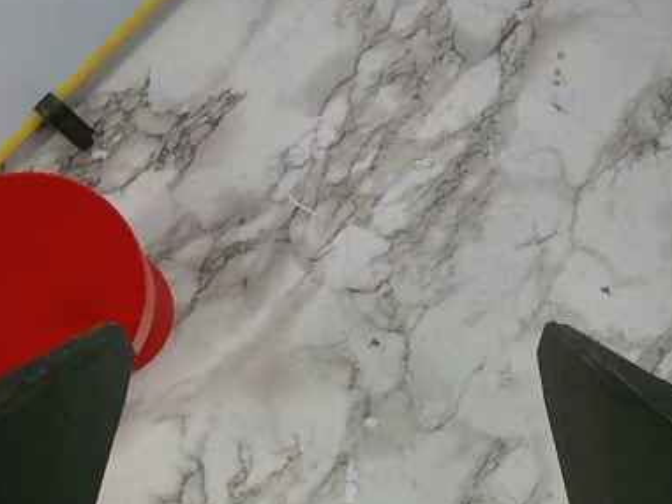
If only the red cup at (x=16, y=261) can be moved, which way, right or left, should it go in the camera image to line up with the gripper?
Right
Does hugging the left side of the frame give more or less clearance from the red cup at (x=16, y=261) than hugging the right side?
Less
